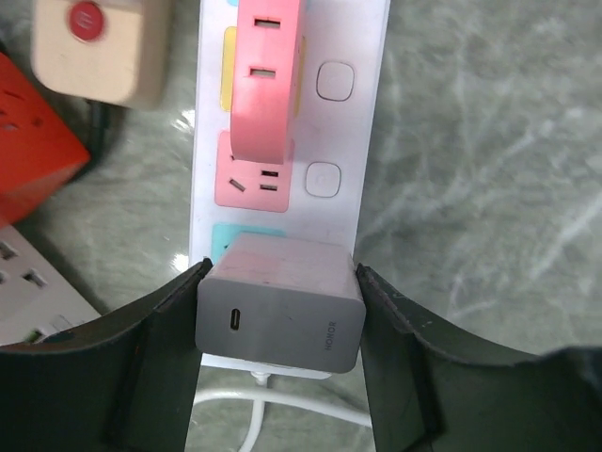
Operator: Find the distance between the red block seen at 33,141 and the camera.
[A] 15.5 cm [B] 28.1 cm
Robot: [A]
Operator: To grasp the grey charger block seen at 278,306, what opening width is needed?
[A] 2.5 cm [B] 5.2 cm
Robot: [B]
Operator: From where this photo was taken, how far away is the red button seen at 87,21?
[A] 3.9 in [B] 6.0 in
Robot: [B]
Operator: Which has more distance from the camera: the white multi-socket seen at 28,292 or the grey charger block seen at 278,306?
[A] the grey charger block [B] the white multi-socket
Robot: [B]
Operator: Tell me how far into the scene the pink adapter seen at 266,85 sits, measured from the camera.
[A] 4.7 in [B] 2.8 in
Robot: [A]
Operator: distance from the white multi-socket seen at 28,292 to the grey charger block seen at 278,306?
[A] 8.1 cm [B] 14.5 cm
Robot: [B]
